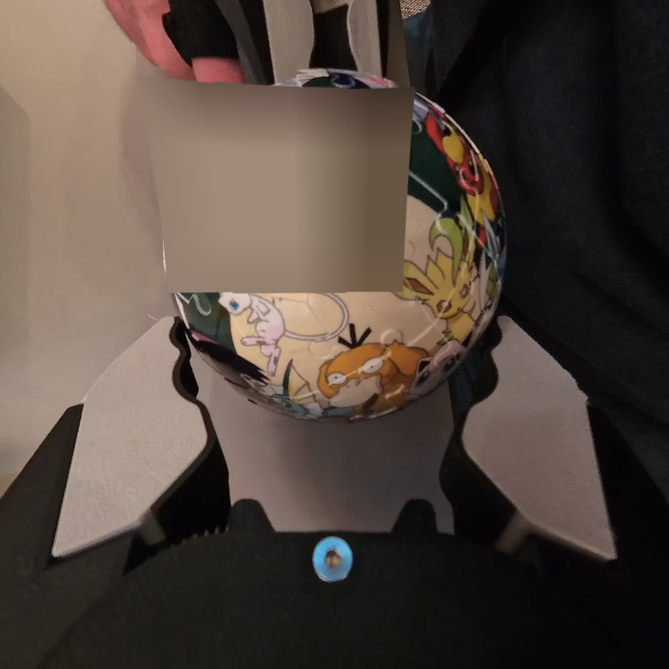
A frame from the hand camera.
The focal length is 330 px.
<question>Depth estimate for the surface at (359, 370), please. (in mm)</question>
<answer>90 millimeters</answer>
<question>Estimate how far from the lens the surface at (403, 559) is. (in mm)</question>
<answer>49 millimeters</answer>
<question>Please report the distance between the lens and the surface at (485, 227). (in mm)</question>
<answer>95 millimeters</answer>
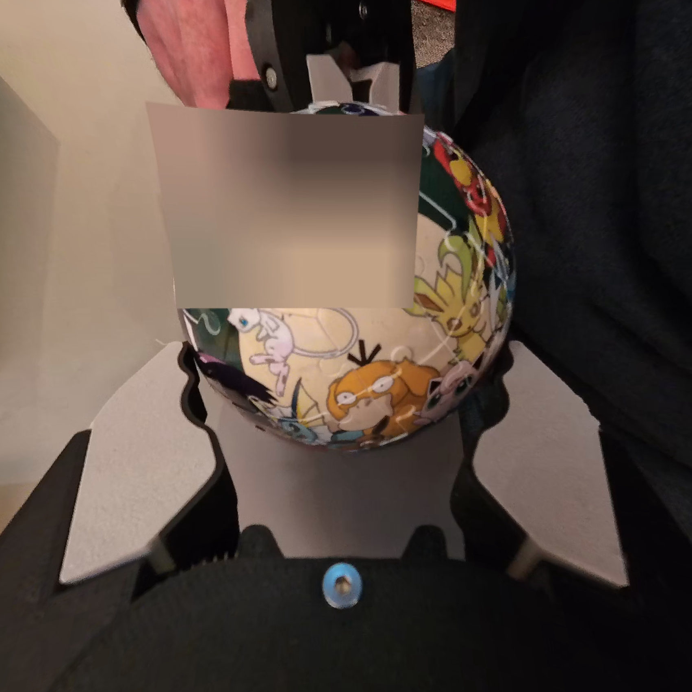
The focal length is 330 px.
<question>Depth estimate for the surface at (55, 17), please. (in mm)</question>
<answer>209 millimeters</answer>
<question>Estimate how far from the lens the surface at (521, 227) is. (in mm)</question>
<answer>186 millimeters</answer>
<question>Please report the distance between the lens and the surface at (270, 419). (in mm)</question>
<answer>99 millimeters</answer>
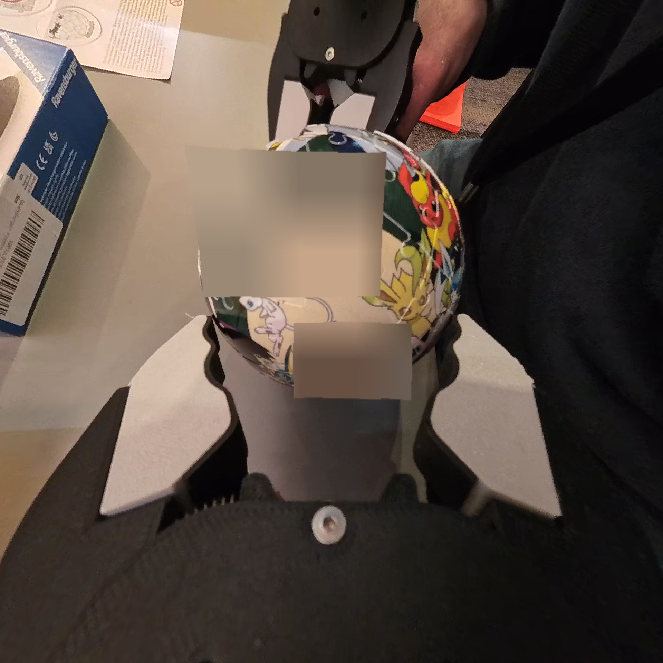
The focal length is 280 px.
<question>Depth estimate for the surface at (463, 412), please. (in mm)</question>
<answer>74 millimeters</answer>
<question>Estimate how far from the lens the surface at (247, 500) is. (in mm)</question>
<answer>56 millimeters</answer>
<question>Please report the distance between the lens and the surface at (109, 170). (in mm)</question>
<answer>220 millimeters</answer>
